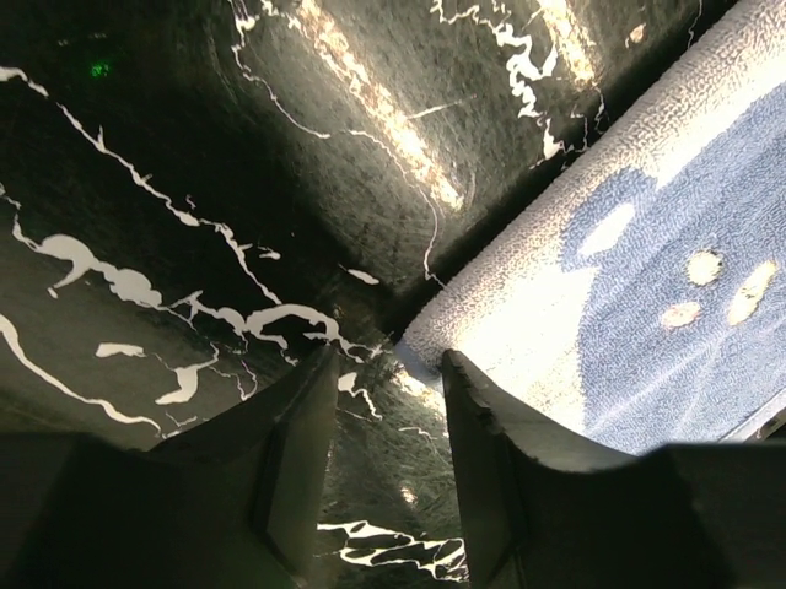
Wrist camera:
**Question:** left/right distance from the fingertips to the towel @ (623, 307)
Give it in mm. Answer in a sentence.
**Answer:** The left-right offset of the towel @ (623, 307) with respect to the end effector is 85 mm right.

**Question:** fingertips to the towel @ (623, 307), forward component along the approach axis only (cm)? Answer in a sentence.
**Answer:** The along-axis distance from the fingertips to the towel @ (623, 307) works out to 2.8 cm.

